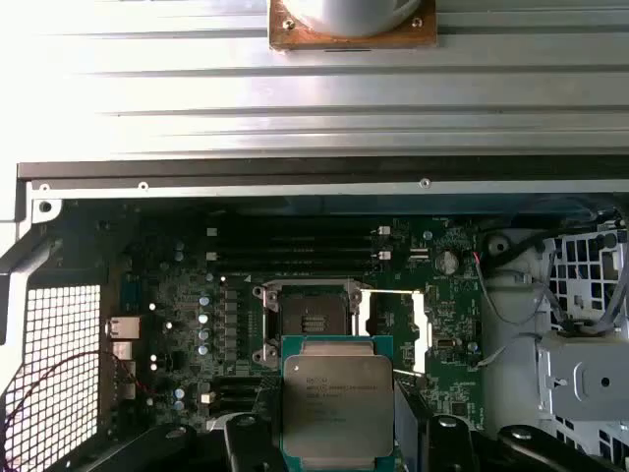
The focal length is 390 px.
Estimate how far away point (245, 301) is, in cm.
33.2
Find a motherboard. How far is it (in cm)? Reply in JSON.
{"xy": [219, 285], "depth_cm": 33.3}
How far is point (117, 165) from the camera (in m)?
0.19
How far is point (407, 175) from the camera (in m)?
0.19
